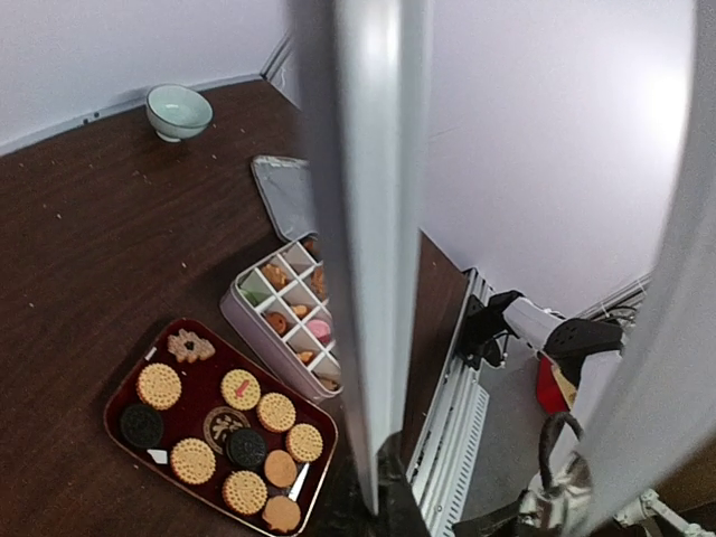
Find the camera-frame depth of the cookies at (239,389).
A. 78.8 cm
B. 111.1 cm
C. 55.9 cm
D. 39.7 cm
D. 39.7 cm
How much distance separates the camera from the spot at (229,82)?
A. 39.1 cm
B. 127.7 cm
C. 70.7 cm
C. 70.7 cm
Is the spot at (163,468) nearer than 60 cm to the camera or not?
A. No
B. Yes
B. Yes
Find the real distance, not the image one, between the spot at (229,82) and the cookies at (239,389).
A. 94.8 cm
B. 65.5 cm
B. 65.5 cm
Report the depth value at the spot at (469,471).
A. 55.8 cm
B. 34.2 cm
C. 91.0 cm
A. 55.8 cm
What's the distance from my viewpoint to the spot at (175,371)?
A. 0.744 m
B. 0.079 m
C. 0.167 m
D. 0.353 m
D. 0.353 m
